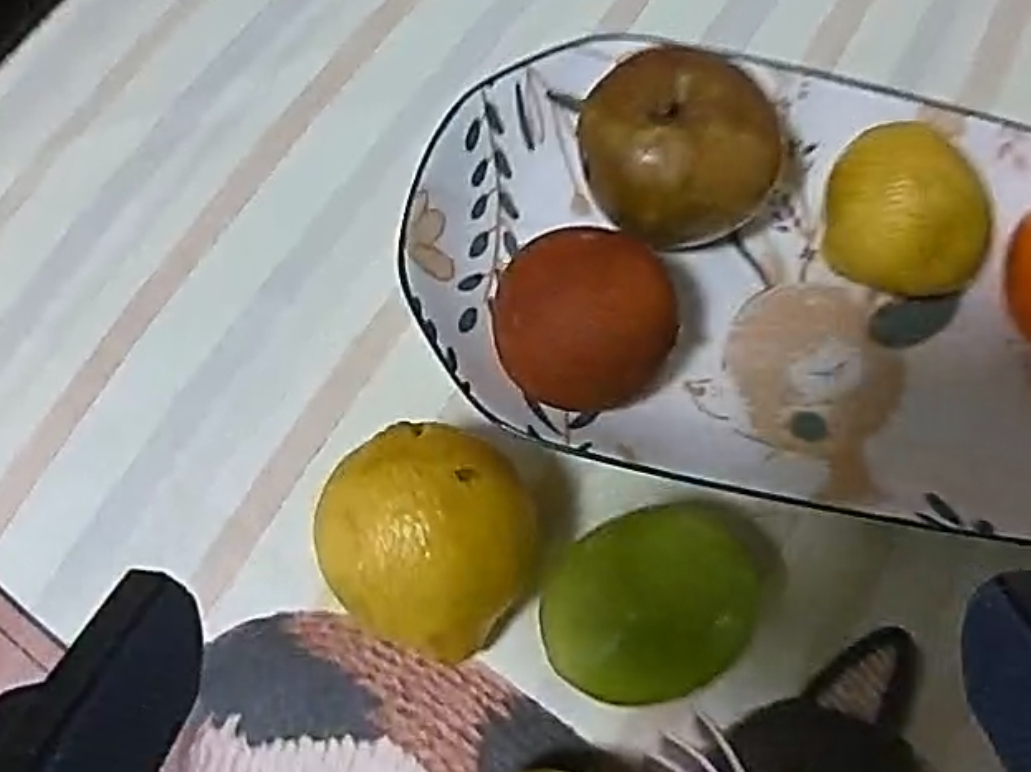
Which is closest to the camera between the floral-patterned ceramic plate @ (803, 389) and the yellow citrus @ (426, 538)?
Pretty sure it's the yellow citrus.

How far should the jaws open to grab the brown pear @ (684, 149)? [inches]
The brown pear @ (684, 149): about 2.5 in.

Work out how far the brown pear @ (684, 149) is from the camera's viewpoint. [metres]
The camera is 0.300 m from the brown pear @ (684, 149).

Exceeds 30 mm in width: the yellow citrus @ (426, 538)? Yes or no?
Yes.

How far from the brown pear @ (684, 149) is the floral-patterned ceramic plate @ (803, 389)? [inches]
It's about 3.5 in.

